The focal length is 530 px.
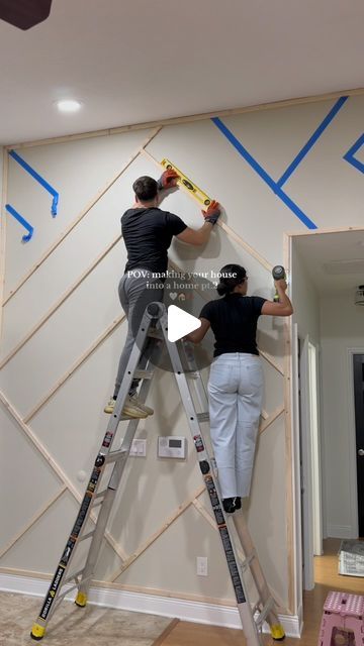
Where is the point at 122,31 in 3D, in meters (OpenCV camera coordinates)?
(-0.30, -1.48, 2.70)

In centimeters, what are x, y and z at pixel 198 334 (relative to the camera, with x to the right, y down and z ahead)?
(10, 7, 334)

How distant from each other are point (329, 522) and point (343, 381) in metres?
1.53

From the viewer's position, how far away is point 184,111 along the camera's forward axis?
354 centimetres

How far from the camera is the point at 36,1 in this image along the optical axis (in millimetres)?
1857

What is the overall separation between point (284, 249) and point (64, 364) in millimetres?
1703

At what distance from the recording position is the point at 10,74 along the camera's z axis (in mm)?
3088

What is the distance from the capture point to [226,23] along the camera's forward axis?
263cm

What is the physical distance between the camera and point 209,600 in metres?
3.22

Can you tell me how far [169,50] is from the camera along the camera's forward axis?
287 cm

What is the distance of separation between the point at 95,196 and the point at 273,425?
2009 millimetres

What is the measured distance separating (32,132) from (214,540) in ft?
10.1

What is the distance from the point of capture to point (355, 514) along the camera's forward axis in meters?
5.69

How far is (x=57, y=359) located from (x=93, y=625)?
1.69 m

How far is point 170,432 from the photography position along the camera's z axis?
11.3 ft

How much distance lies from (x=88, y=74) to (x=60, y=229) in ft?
3.78

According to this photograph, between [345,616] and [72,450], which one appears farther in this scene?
[72,450]

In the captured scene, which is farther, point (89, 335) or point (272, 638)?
point (89, 335)

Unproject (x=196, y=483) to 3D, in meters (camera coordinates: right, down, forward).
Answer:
(0.09, 1.01, 3.34)

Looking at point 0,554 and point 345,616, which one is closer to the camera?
point 345,616

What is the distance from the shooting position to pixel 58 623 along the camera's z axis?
3150 mm
